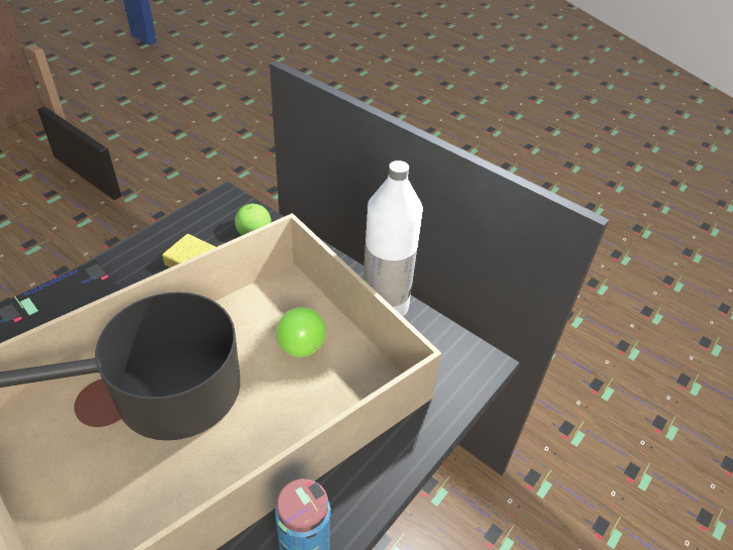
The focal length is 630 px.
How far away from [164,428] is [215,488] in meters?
0.11

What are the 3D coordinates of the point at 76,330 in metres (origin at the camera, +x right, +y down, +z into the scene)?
(-0.452, 0.086, 0.996)

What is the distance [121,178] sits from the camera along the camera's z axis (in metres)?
2.42

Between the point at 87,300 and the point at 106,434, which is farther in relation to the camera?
the point at 87,300

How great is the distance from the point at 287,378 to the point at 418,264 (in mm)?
463

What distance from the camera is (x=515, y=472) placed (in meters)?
1.64

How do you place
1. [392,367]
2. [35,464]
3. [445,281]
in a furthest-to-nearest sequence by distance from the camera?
[445,281]
[392,367]
[35,464]

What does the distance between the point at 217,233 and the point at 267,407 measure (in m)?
0.44

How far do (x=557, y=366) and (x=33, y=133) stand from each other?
87.70 inches

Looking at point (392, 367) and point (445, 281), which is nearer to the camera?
point (392, 367)

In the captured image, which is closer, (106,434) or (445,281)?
(106,434)

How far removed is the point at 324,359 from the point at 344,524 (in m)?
0.28

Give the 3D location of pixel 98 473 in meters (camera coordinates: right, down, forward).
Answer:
(-0.385, 0.285, 0.920)

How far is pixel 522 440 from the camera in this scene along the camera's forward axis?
1.71 meters

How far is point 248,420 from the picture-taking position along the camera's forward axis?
3.253 feet

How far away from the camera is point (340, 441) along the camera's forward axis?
0.91m

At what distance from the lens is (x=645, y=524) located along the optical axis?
1.56 meters

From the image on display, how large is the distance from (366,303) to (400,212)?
0.582 ft

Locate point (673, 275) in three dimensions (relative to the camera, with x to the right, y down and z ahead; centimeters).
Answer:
(106.3, 0.0, 218.8)

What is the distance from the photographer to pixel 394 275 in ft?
3.49

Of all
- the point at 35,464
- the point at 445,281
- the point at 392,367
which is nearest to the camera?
the point at 35,464

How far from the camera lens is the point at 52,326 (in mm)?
962

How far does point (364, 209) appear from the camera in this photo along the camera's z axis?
55.71 inches
